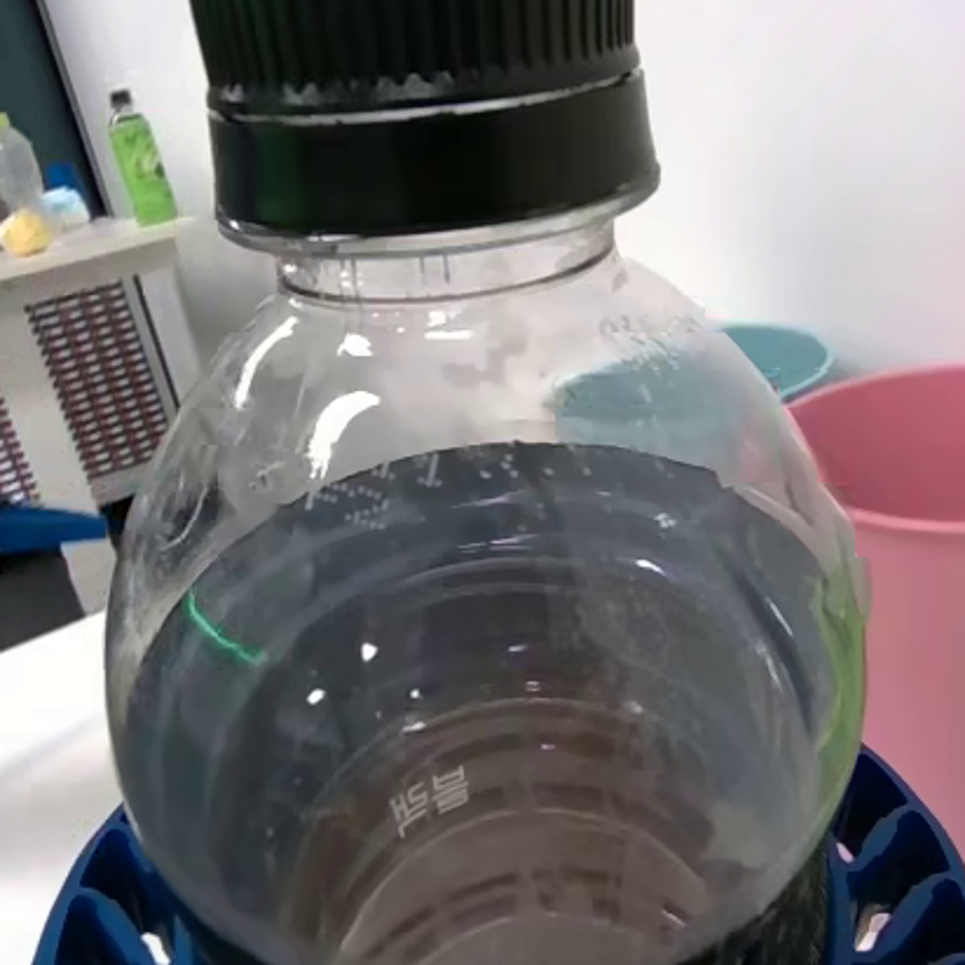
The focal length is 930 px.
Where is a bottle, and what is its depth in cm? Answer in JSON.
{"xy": [132, 139], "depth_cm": 142.5}
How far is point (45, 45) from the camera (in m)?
2.430
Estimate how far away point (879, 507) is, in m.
0.455
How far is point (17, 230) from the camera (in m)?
1.320
